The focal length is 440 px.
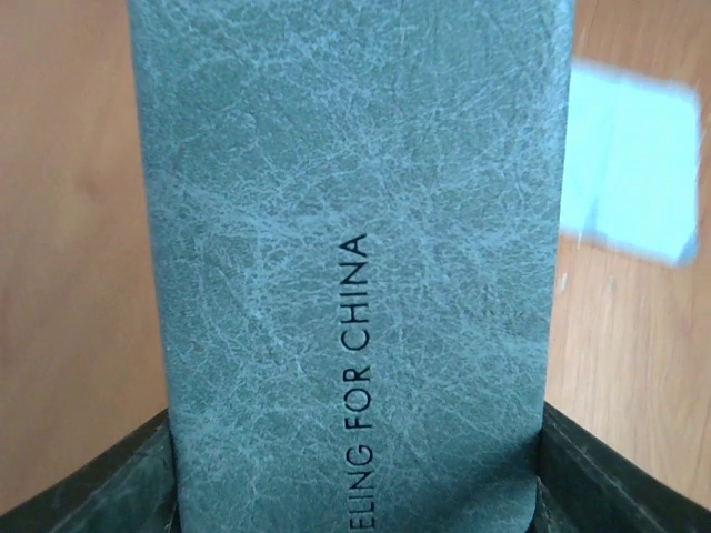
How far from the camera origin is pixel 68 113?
0.28 meters

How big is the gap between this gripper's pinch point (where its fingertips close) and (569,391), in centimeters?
19.6

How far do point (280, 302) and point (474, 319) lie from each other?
3.1 cm

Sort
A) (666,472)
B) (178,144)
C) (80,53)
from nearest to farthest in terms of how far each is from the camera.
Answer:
(178,144), (666,472), (80,53)

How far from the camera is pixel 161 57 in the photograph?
6.1cm

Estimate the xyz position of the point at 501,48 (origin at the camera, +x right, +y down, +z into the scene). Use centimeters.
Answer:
(2.2, -3.2, 6.2)

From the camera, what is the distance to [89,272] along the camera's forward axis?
0.25 metres

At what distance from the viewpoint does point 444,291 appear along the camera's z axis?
69 mm

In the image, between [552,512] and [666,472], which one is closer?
[552,512]

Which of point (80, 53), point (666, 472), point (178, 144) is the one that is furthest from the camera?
point (80, 53)

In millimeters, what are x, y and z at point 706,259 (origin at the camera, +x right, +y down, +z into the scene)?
(227, -5, 276)

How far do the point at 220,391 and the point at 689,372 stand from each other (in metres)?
0.29

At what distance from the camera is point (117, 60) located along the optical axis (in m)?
0.30

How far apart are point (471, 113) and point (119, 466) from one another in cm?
7.4

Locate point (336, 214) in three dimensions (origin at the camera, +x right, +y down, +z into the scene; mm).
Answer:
(-2, -8, 66)

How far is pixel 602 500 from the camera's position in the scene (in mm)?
62

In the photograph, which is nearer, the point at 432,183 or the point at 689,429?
the point at 432,183

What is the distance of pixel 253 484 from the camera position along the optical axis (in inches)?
2.98

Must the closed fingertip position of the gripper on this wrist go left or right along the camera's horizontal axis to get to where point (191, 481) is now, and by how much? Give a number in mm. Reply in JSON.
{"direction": "left", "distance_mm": 30}

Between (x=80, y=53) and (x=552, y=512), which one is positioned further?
(x=80, y=53)

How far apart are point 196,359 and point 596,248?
0.27 metres

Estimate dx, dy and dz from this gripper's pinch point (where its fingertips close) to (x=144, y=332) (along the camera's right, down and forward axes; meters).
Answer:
(-0.117, 0.001, 0.147)

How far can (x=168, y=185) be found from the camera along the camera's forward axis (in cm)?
6.5

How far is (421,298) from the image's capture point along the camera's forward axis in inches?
2.73

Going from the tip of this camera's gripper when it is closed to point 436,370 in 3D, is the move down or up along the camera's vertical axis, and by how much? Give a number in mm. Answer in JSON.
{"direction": "up", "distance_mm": 18}

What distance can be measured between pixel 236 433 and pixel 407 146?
5.5 cm

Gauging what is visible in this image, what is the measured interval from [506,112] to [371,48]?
0.02m
